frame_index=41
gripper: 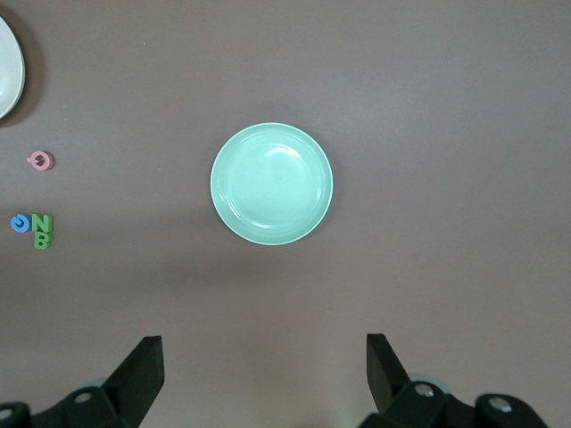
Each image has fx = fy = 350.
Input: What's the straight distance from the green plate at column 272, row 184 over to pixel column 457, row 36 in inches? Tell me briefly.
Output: approx 14.7 inches
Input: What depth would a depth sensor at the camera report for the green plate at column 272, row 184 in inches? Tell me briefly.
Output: 22.9 inches or so.
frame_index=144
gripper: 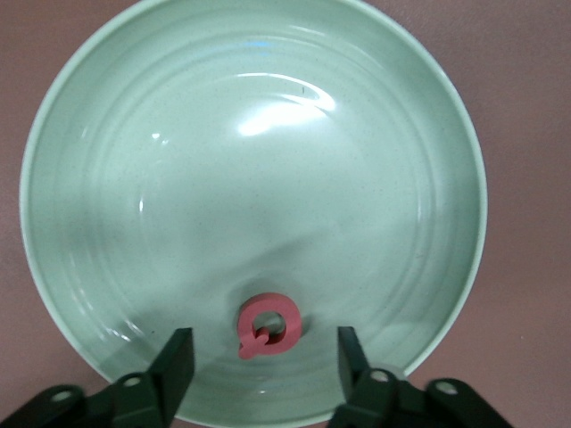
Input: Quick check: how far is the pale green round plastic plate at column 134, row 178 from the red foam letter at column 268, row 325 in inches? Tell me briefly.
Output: Approximately 3.9 inches.
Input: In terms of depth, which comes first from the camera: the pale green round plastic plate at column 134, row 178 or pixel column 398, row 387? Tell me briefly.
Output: Pixel column 398, row 387, I think.
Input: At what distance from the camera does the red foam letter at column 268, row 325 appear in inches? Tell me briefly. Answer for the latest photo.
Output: Around 7.0 inches.
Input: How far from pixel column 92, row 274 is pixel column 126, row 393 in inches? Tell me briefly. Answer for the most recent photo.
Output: approx 2.9 inches
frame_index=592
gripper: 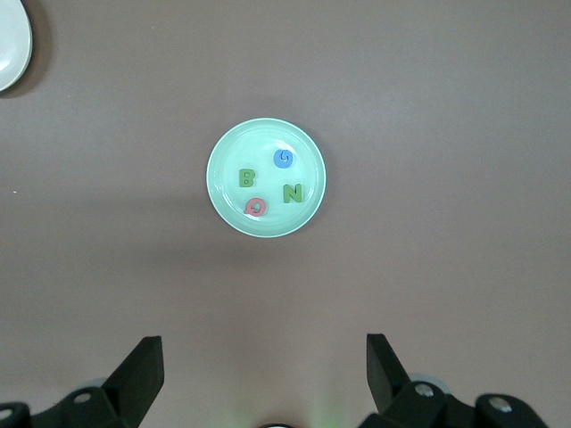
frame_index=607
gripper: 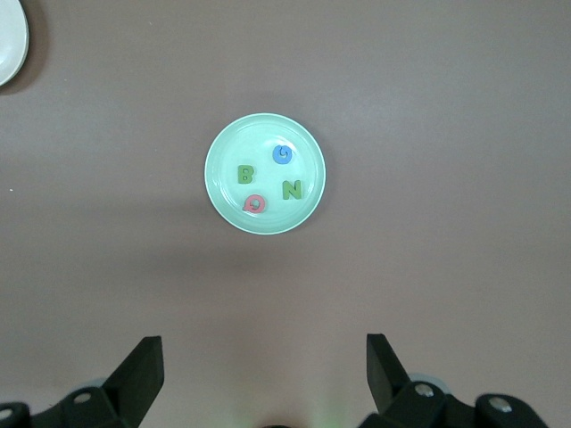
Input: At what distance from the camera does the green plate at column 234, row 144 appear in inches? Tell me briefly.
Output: Its depth is about 22.7 inches.
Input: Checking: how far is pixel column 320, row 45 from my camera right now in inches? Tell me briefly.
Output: 21.7 inches, roughly.
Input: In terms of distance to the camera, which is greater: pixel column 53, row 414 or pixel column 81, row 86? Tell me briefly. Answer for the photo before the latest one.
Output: It's pixel column 81, row 86.
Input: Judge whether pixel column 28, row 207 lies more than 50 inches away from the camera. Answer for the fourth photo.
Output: no
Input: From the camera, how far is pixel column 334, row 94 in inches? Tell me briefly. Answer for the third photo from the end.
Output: About 6.2 inches.
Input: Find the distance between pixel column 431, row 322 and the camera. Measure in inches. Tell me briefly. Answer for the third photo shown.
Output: Depth: 25.2 inches.
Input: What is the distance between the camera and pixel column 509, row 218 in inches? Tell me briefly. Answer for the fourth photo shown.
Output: Pixel column 509, row 218 sits about 23.2 inches away.
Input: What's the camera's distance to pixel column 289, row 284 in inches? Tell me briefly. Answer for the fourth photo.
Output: It's roughly 24.6 inches from the lens.
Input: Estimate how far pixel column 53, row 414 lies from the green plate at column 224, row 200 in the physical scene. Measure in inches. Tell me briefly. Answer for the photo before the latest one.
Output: About 19.8 inches.
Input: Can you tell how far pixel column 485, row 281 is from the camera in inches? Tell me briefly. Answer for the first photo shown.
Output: 23.8 inches or so.
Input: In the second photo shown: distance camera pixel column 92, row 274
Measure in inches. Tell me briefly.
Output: Maybe 6.3 inches.
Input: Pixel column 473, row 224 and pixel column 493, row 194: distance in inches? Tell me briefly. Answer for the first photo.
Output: The distance is about 2.3 inches.
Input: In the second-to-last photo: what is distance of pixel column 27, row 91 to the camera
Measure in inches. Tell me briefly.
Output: Maybe 22.9 inches.
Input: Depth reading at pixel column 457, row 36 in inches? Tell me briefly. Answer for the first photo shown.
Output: Close to 21.2 inches.
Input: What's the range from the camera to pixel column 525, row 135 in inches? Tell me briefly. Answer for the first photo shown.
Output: Close to 22.1 inches.
